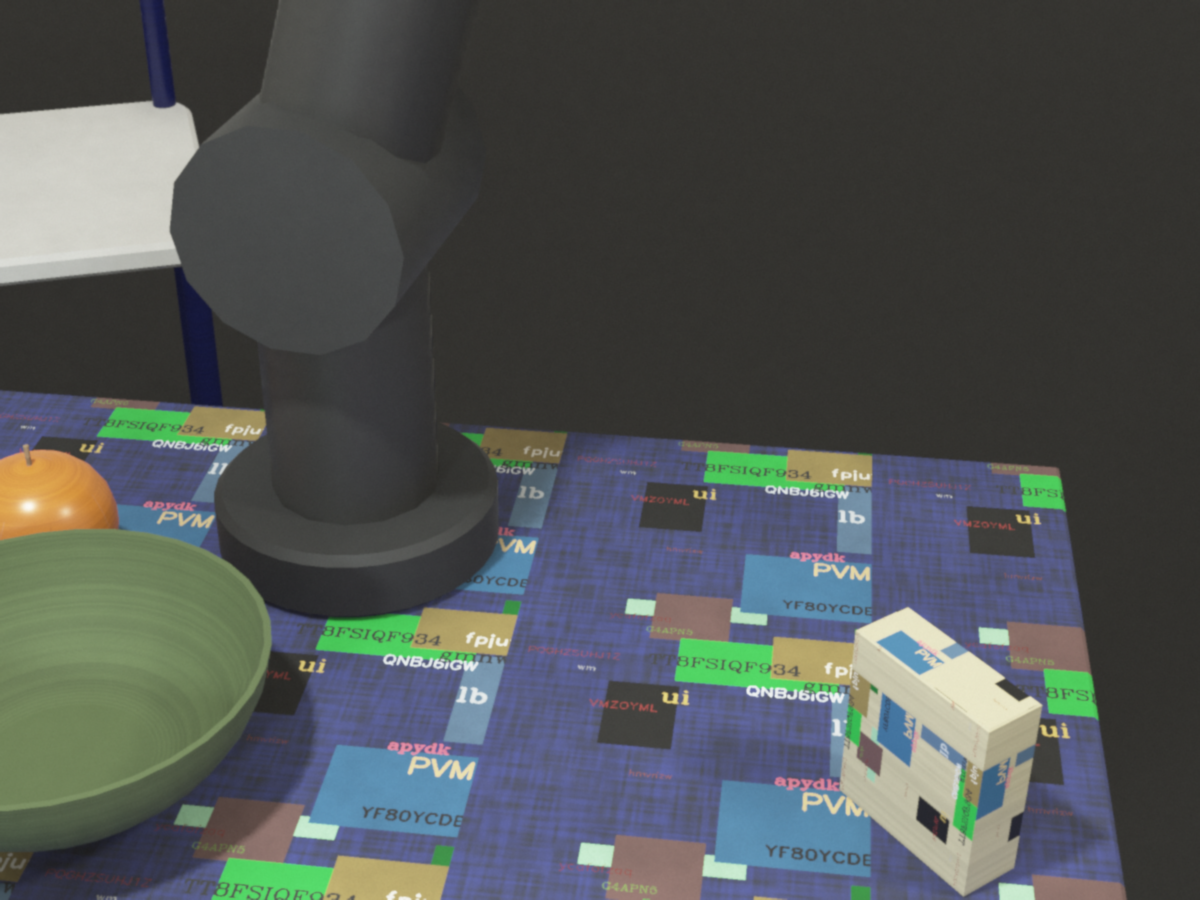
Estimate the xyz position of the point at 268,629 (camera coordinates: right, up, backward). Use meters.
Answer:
(-0.134, -0.072, -0.741)

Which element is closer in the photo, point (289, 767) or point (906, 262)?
point (289, 767)

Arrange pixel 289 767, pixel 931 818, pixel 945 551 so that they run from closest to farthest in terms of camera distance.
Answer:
pixel 931 818 → pixel 289 767 → pixel 945 551

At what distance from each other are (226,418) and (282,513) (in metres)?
0.157

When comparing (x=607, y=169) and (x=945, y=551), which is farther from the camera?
(x=607, y=169)

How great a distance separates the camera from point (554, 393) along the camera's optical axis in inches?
101.42

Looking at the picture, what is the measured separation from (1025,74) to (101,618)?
3153 mm

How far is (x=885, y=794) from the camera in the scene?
721 mm

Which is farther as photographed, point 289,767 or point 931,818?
point 289,767

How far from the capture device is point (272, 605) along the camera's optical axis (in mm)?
851

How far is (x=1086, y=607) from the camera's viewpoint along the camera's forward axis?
2.162 meters

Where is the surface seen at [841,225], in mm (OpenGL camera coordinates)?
(401, 373, -3052)

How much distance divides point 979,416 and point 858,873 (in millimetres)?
1883

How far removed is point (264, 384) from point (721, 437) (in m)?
1.673

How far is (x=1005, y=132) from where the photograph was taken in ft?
11.153

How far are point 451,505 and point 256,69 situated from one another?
295.9 centimetres

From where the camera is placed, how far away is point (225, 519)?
85.3 cm

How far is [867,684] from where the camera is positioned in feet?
2.326

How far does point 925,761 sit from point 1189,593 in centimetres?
160.4

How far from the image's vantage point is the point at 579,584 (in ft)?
2.845

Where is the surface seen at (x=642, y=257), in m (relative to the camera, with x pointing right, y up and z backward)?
(0.068, 0.308, -2.944)

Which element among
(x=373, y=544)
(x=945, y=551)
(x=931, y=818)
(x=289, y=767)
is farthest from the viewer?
(x=945, y=551)

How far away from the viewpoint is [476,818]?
73.3 centimetres
